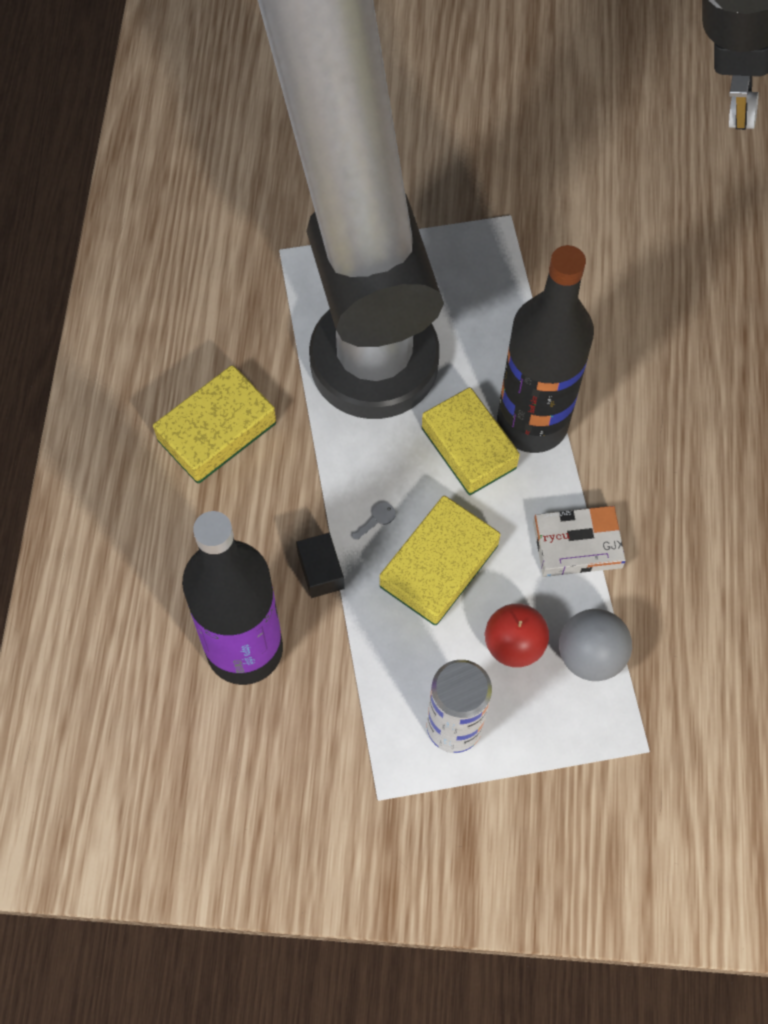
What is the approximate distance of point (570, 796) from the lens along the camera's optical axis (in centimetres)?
134.9

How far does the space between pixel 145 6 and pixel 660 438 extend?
81.5 cm

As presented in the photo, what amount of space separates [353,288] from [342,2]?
0.352 m

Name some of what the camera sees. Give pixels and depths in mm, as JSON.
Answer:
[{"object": "key", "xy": [377, 518], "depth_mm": 1455}, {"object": "ball", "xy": [595, 645], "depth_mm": 1335}]

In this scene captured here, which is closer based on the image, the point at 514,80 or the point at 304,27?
the point at 304,27

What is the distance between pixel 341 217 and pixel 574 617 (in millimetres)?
437

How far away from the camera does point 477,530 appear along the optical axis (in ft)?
4.657

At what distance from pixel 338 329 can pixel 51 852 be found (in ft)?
1.811

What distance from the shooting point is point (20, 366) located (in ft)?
8.335

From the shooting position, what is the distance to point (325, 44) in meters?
1.010

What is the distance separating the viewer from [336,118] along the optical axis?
108.6 cm

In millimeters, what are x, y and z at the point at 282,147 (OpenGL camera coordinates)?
(-116, 418, -1644)

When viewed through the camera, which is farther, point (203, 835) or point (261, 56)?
point (261, 56)

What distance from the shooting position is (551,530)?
1430mm

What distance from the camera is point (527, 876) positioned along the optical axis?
4.328ft

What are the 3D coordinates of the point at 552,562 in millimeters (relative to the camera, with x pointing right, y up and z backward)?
(166, -50, -1417)

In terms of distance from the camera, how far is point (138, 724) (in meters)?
1.374
